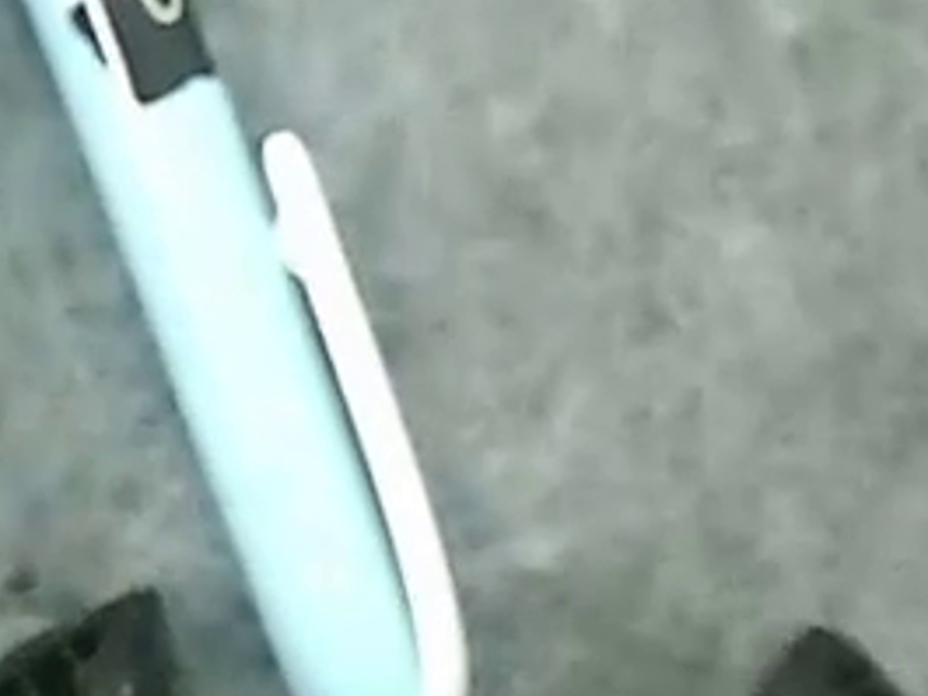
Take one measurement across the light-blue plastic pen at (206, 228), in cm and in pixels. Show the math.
Actual size ≈ 1.6 cm
Edge pixels: (128, 259), (320, 185)
Apparent size = √((320 - 128)² + (259 - 185)²) = 206 px
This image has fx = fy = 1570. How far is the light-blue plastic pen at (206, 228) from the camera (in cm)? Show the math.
Distance from the camera = focal length × actual size / apparent size = 1570 × 1.6 / 206 = 12.2 cm
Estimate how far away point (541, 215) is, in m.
0.13
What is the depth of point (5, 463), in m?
0.13
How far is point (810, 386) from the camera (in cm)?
13.5
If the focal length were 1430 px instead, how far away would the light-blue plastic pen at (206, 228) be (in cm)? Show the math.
Distance from the camera = focal length × actual size / apparent size = 1430 × 1.6 / 206 = 11.1 cm
